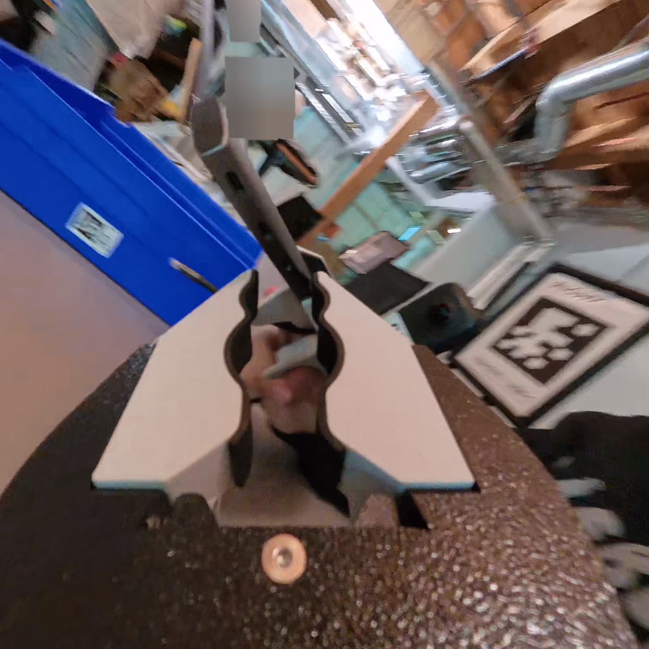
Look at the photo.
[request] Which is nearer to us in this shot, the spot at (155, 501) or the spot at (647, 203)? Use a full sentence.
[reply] In the depth comparison of the spot at (155, 501) and the spot at (647, 203), the closer one is the spot at (155, 501).
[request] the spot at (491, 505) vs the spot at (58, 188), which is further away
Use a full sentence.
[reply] Comparing how far the spot at (491, 505) and the spot at (58, 188) are from the camera, the farther is the spot at (58, 188).
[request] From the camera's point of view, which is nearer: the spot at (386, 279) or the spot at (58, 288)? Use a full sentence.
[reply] Between the spot at (386, 279) and the spot at (58, 288), the one more in the foreground is the spot at (58, 288).
